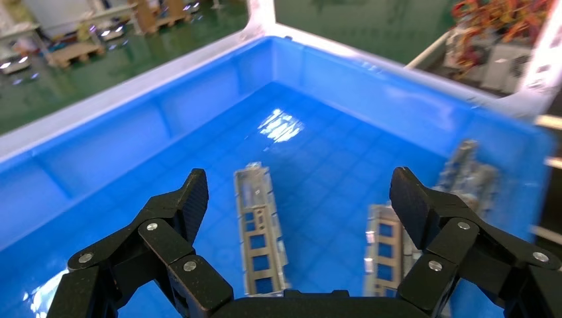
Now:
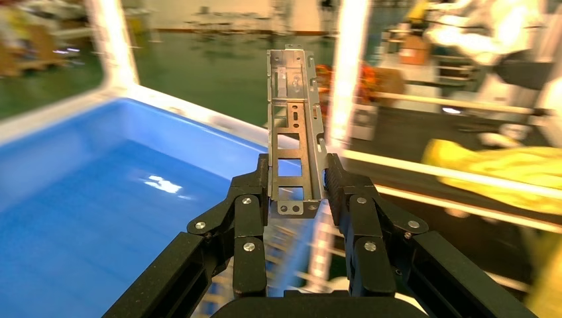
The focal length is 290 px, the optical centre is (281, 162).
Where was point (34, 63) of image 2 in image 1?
[166, 19]
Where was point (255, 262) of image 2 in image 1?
on the gripper
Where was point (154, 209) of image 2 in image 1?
[306, 153]
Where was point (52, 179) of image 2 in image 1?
[211, 115]
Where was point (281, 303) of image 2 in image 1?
on the gripper
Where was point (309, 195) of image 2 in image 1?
moved
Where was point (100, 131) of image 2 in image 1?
[248, 70]
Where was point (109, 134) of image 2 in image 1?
[255, 74]
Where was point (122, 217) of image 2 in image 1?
[276, 158]
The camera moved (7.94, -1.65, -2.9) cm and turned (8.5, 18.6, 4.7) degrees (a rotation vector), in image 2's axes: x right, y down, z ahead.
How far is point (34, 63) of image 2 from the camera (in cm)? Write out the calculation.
Same point in image 1: (166, 19)
Lens distortion: small
Without the rotation = (166, 19) rotated by (-8.5, -18.6, -4.7) degrees = (36, 61)
Parallax in x = 36 - 34 = 2 px, too small to triangulate
Depth ≈ 334.0 cm
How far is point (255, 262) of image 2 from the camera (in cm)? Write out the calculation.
Same point in image 1: it moves with the camera, so can't triangulate
Depth ≈ 8.8 cm
